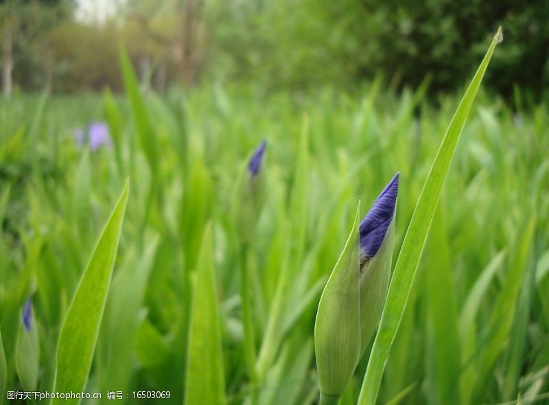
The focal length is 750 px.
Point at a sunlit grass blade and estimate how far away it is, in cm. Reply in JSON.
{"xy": [503, 310], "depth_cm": 38.8}
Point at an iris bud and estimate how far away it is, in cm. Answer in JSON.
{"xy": [250, 195], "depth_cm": 39.2}
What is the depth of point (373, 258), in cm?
25.6
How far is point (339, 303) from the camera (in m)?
0.253
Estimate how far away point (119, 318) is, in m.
0.374
